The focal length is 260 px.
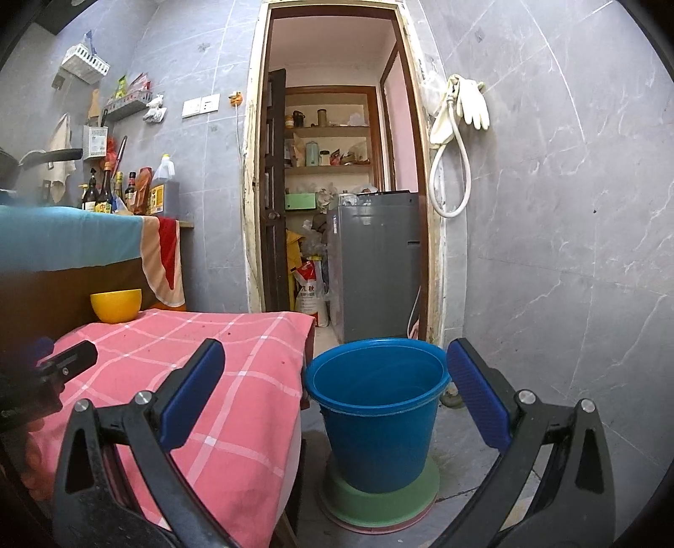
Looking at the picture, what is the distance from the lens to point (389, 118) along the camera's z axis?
1.894 m

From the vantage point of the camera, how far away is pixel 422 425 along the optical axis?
1.153 ft

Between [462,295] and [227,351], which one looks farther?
[462,295]

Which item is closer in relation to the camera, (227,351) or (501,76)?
(227,351)

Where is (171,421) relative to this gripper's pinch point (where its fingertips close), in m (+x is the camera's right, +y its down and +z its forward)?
(-0.051, 0.011, -0.071)

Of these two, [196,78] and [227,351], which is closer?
[227,351]

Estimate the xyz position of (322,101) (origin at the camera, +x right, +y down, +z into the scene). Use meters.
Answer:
(-0.096, -1.590, 2.102)

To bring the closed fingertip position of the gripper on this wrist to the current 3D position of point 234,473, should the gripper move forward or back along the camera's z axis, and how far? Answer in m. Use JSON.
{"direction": "forward", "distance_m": 0.025}

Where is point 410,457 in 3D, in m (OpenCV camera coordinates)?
(0.144, 0.348, 0.365)

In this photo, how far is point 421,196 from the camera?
3.387ft

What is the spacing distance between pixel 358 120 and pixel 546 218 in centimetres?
204.3

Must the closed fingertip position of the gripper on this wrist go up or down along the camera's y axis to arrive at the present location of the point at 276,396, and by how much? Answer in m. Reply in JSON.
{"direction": "down", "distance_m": 0.106}

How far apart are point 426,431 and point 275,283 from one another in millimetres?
1507

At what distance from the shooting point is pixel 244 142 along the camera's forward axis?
867mm

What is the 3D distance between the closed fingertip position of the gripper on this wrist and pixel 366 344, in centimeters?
46.4

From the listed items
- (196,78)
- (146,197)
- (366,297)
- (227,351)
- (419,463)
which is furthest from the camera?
(366,297)

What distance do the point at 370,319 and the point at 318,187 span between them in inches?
52.48

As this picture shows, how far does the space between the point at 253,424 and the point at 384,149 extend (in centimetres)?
222.9

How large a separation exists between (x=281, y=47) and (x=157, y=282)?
2074 millimetres

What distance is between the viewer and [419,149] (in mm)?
982

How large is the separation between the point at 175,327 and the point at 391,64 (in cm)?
220.3

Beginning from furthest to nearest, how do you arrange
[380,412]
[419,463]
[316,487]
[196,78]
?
[196,78] > [316,487] > [419,463] > [380,412]

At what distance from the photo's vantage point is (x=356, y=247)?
1.307 meters

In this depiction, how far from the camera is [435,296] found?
99.0 cm

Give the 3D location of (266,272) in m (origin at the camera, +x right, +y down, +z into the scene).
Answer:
(-0.271, 0.016, 1.053)

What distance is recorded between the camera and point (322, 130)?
81.84 inches

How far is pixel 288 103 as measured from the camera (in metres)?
2.075
